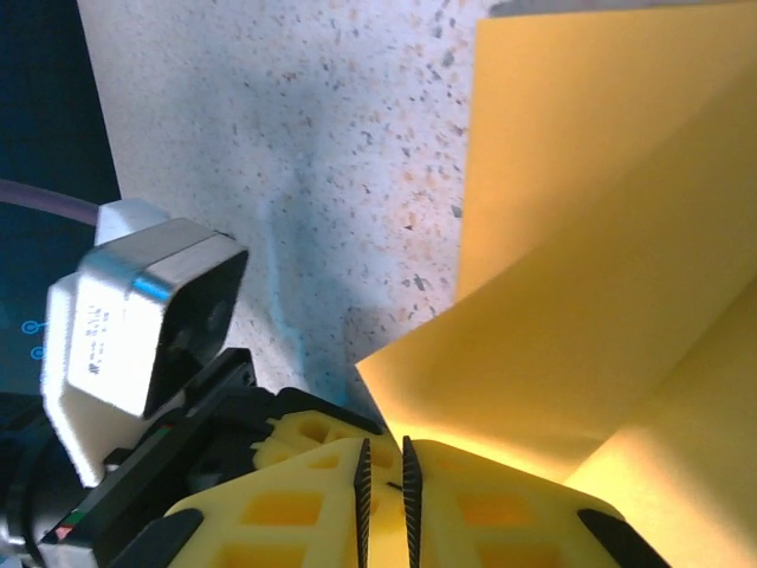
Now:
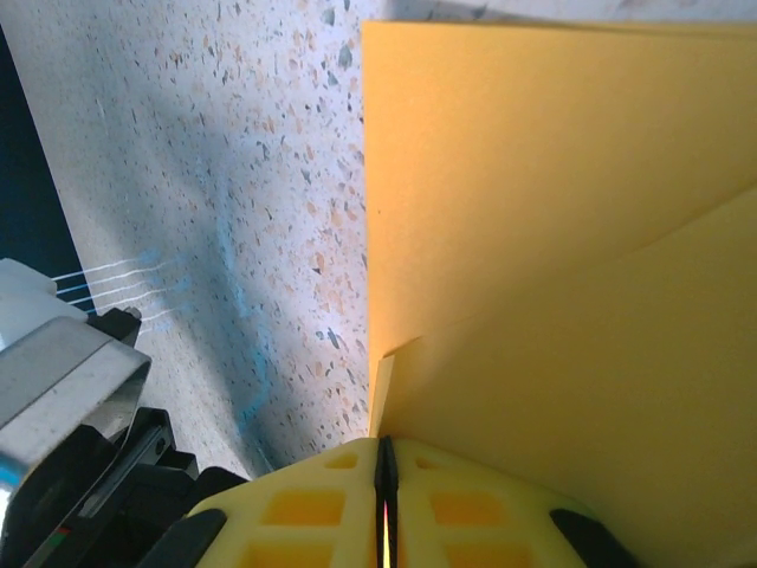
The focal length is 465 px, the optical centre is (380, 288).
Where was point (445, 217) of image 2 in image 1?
[524, 160]
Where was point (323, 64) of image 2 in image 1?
[428, 66]
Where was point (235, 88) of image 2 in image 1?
[346, 92]
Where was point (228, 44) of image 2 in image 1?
[344, 59]
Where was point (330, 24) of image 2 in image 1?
[437, 37]
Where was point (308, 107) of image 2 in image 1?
[412, 98]
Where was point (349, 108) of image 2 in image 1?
[449, 95]
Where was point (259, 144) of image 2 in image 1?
[364, 133]
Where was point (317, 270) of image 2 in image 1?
[409, 227]
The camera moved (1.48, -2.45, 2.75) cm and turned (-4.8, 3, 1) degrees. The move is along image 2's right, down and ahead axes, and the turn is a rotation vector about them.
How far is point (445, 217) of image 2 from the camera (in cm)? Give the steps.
Same point in image 1: (524, 160)
Lens distortion: small
Without the rotation = (524, 160) rotated by (4.8, -3, -1) degrees = (499, 117)
Disparity in y = 117 - 217 = -100 px
Pixels from centre = 117 - 288 = -171 px
Depth = (focal length * move down - pixels from centre * move ahead) / disparity = (465 * (-2.45) - (-171) * 2.75) / (-100) = (-1139.25 - (-470.25)) / (-100) = -669 / (-100) = 6.7 cm
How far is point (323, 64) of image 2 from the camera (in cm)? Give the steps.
Same point in image 1: (428, 66)
Lens distortion: small
Without the rotation = (428, 66) rotated by (4.8, -3, -1) degrees = (401, 16)
Disparity in x = 401 - 323 = 78 px
Pixels from centre = 401 - 380 = 21 px
Depth = (focal length * move right - pixels from centre * move ahead) / disparity = (465 * 1.48 - 21 * 2.75) / 78 = (688.2 - 57.75) / 78 = 630.45 / 78 = 8.1 cm
